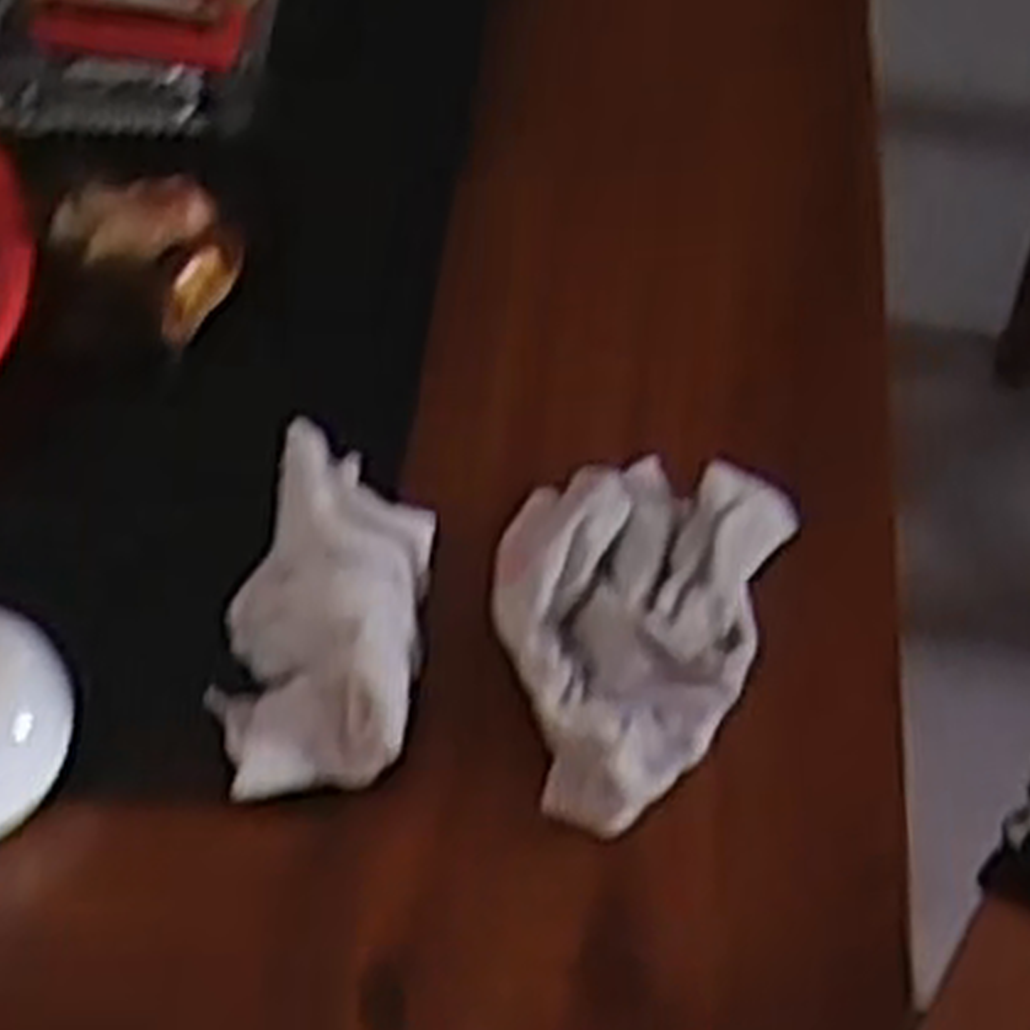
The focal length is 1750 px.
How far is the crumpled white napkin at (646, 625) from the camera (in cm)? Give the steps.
Opposite edges: (614, 468), (614, 838)
Actual size: about 12.7 cm
Apparent size = 838 - 468 = 370 px
Distance from the camera = focal length * actual size / apparent size = 1750 * 12.7 / 370 = 60.1 cm
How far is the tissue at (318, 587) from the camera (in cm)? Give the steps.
Opposite edges: (314, 423), (235, 802)
Actual size: about 13.1 cm
Apparent size = sqrt((314 - 235)^2 + (802 - 423)^2) = 387 px
Distance from the camera = focal length * actual size / apparent size = 1750 * 13.1 / 387 = 59.2 cm
